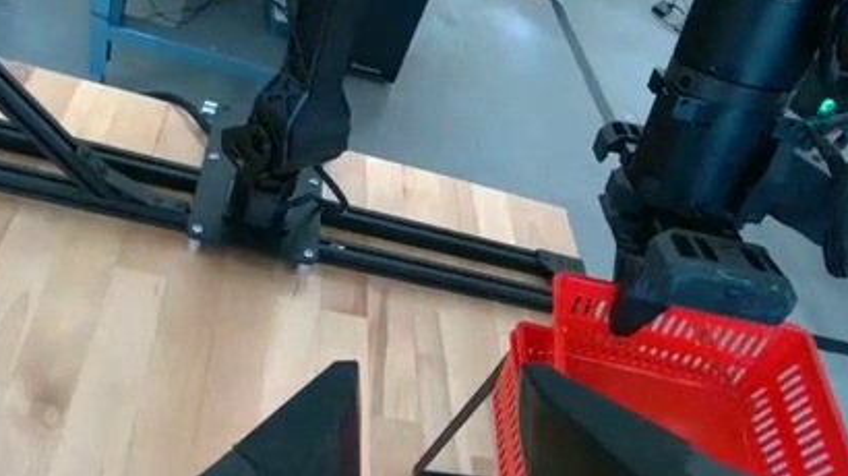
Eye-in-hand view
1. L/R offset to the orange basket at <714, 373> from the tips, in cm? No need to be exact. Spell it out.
Right twenty-one centimetres
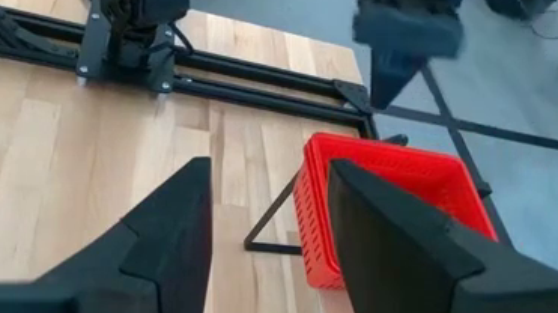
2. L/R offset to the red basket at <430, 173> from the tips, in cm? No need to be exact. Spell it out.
Right eighteen centimetres
